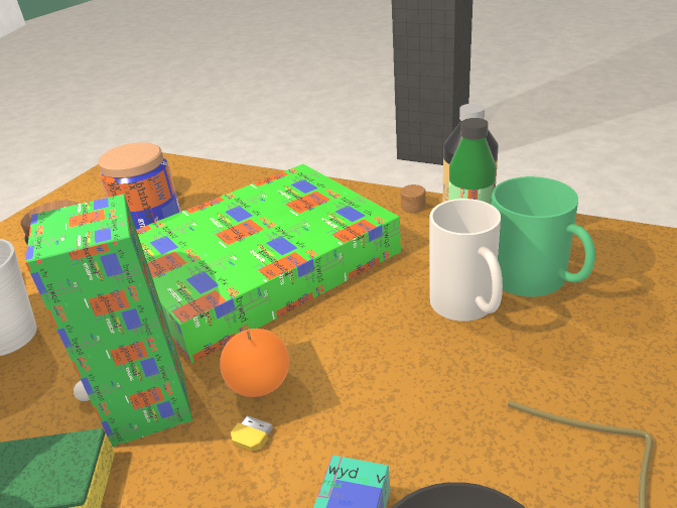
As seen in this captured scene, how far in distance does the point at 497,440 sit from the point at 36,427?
1.404 ft

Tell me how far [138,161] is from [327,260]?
0.938 feet

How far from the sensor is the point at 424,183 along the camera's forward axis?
2.228 metres

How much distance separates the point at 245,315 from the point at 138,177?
258 millimetres

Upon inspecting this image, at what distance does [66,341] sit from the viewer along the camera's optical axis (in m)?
0.477

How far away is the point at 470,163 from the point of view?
66.2 cm

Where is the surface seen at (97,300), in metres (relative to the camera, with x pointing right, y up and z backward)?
(-0.185, -0.036, -0.468)

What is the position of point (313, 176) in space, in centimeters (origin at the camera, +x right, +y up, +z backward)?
(-3.4, 10.8, -84.0)

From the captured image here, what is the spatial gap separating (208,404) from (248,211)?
0.916 feet

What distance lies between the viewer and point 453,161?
0.678 meters

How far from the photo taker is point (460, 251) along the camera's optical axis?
594mm

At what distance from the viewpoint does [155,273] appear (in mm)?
677

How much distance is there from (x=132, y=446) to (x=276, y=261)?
0.782ft

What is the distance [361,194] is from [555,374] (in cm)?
42.7

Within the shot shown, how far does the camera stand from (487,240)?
590 millimetres

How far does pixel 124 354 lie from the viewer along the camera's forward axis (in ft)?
1.646

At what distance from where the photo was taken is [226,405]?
57.8 centimetres

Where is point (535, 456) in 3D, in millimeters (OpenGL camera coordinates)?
(167, -171, -498)
